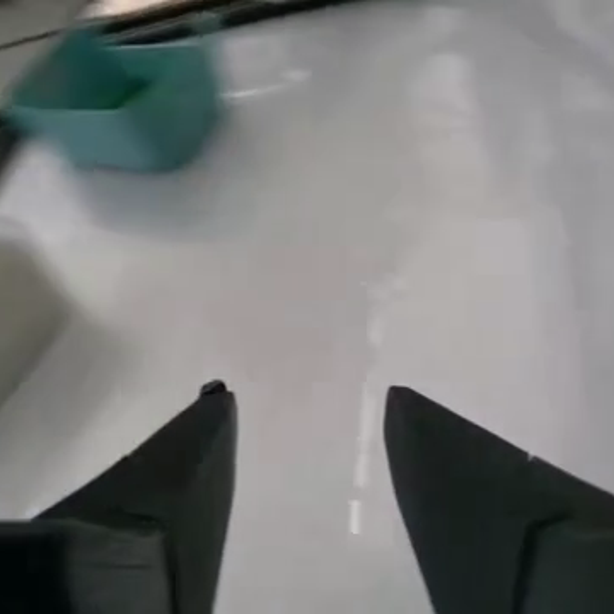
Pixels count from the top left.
Operator: Please check if the fingers are aligned to the teal bin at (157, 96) within 0.05 m.
Robot: No.
Operator: Compute the distance along the gripper's forward axis from the finger tips to the teal bin. (in metres)
Robot: 0.395 m.
